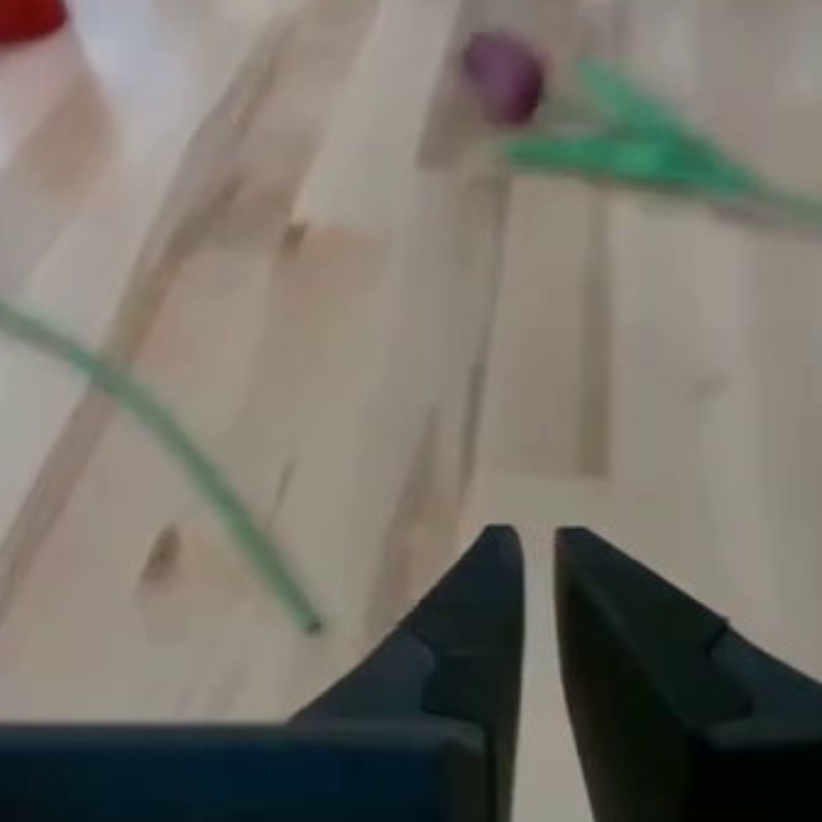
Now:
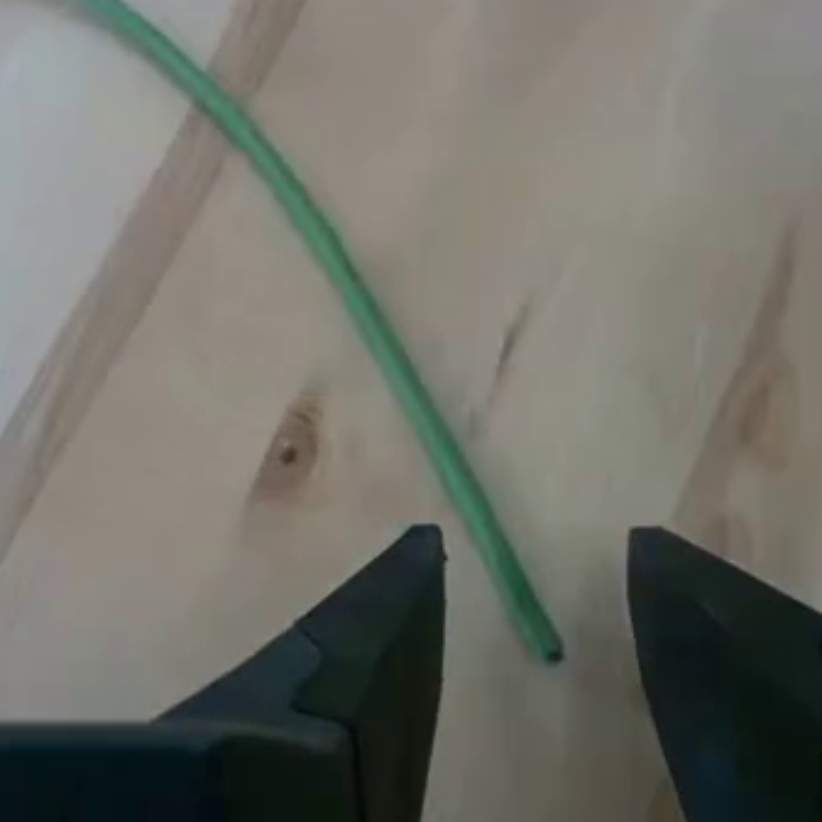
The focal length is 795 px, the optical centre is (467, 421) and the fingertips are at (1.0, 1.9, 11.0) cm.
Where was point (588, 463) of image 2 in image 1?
[331, 534]
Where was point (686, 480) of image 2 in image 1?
[384, 535]
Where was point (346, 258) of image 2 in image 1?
[189, 447]
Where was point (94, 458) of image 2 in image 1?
[44, 578]
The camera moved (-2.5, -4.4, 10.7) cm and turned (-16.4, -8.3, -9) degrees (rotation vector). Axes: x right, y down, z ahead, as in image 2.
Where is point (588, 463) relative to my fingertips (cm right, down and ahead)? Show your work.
In image 1: (331, 534)
Lens distortion: small
With the camera's turn undone = (331, 534) rotated by (16.4, 8.3, 9) degrees = (450, 292)
Disparity in y = 292 - 463 = -171 px
Pixels from centre = 292 - 421 = -129 px
Depth = (focal length × move down - pixels from centre × move ahead) / disparity = (795 × (-4.4) - (-129) × 10.7) / (-171) = (-3498 - (-1380.3)) / (-171) = -2117.7 / (-171) = 12.4 cm
Right of the camera = (x - centre x) × depth / focal length = (588 - 467) × 12.4 / 795 = 1.9 cm
Down from the camera = (y - centre y) × depth / focal length = (463 - 421) × 12.4 / 795 = 0.7 cm
From the fingertips = (right, down, depth) - fingertips = (1.9, 0.7, 12.4) - (1.0, 1.9, 11.0) = (0.9, -1.2, 1.4) cm
If I closed now, would that point be between the fingertips? no
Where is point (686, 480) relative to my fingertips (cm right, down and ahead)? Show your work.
In image 1: (384, 535)
Lens distortion: small
With the camera's turn undone = (384, 535) rotated by (16.4, 8.3, 9) degrees = (501, 301)
Disparity in x = 501 - 686 = -185 px
Pixels from centre = 501 - 467 = 34 px
Depth = (focal length × move right - pixels from centre × move ahead) / disparity = (795 × (-2.5) - 34 × 10.7) / (-185) = (-1987.5 - 363.8) / (-185) = -2351.3 / (-185) = 12.7 cm
Right of the camera = (x - centre x) × depth / focal length = (686 - 467) × 12.7 / 795 = 3.5 cm
Down from the camera = (y - centre y) × depth / focal length = (480 - 421) × 12.7 / 795 = 0.9 cm
From the fingertips = (right, down, depth) - fingertips = (3.5, 0.9, 12.7) - (1.0, 1.9, 11.0) = (2.5, -1.0, 1.7) cm
If I closed now, would that point be between the fingertips? no
